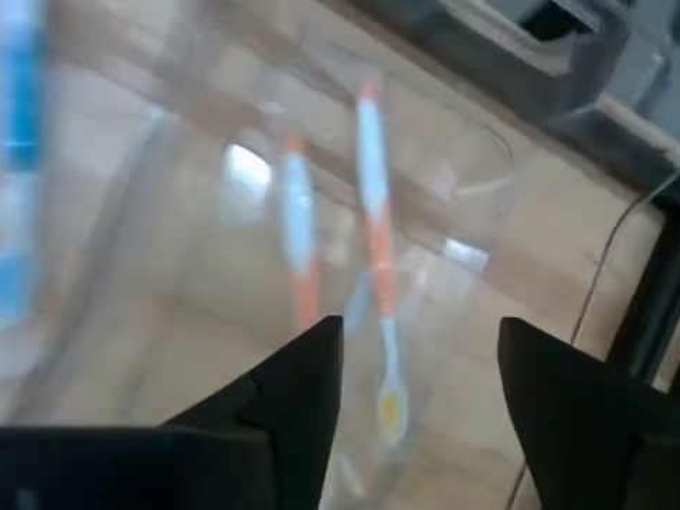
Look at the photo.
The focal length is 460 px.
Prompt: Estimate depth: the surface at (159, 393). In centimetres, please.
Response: Close to 23.2 centimetres.

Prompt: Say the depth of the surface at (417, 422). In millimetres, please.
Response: Close to 253 millimetres.

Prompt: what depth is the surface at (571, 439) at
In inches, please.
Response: The surface at (571, 439) sits about 2.8 inches away.

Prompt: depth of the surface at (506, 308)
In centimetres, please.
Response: It's roughly 26.2 centimetres from the lens.

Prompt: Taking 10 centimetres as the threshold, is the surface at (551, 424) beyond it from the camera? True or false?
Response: False

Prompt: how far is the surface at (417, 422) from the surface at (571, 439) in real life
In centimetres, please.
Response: Straight line: 19.3 centimetres.

